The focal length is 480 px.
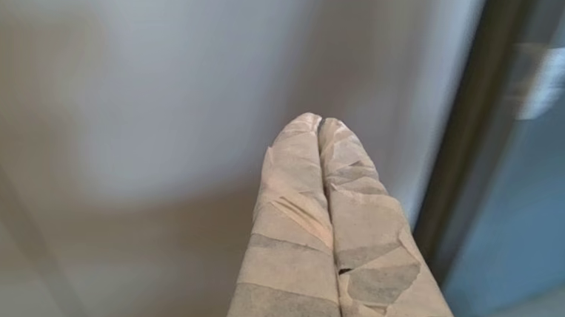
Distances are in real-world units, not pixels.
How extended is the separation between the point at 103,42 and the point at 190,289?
0.406 m

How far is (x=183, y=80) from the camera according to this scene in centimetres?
45.8

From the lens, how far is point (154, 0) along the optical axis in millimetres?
397

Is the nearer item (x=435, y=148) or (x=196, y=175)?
(x=196, y=175)

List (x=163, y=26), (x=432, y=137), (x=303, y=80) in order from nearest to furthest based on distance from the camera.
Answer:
1. (x=163, y=26)
2. (x=303, y=80)
3. (x=432, y=137)

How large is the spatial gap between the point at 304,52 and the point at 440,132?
0.265m

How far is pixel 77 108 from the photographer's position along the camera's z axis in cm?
43.8

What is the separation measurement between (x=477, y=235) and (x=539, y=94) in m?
0.251

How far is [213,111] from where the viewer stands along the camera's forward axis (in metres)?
0.495

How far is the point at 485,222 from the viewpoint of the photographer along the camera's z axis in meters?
0.676

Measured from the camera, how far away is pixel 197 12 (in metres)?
0.417

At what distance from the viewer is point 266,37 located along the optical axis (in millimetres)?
459

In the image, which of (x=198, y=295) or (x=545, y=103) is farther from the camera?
(x=198, y=295)

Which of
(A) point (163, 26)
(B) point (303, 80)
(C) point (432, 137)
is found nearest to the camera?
(A) point (163, 26)

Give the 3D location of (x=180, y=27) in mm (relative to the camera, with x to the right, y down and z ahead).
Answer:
(-90, -115, 422)

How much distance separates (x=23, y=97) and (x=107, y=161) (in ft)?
0.344

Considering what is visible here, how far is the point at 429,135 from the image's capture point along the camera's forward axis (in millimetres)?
642

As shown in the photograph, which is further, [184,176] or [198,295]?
[198,295]

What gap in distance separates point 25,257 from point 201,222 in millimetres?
202

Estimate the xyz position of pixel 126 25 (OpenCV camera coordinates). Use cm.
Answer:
(-13.0, -11.2, 40.2)

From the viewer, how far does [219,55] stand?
0.453 meters

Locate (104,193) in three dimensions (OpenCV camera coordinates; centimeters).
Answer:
(-19.2, 3.7, 51.5)

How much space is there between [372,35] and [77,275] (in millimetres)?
448
